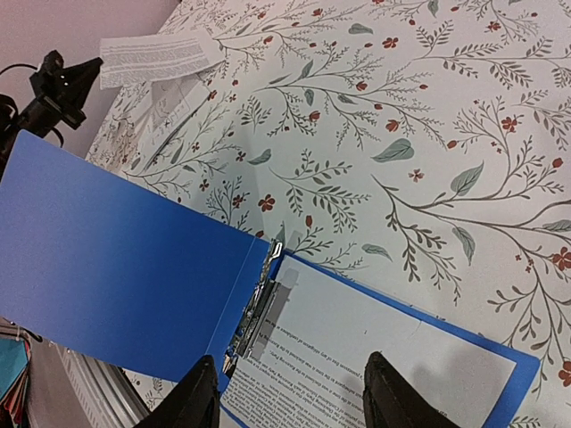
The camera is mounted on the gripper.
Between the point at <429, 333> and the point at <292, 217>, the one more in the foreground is the point at <429, 333>.
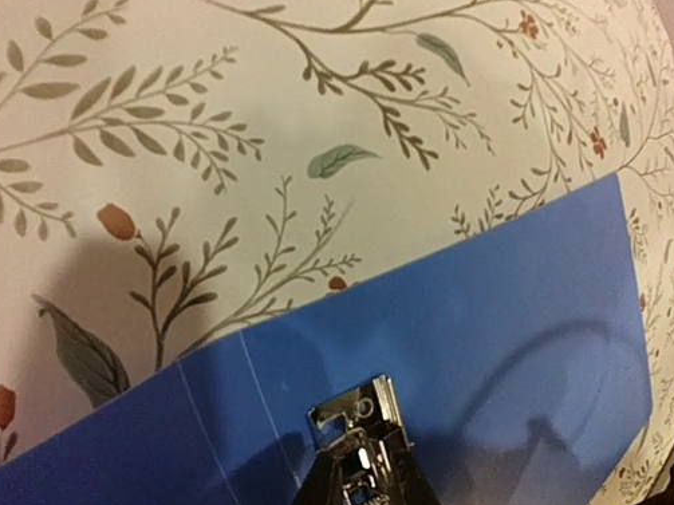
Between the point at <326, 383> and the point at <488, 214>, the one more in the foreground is the point at <326, 383>.
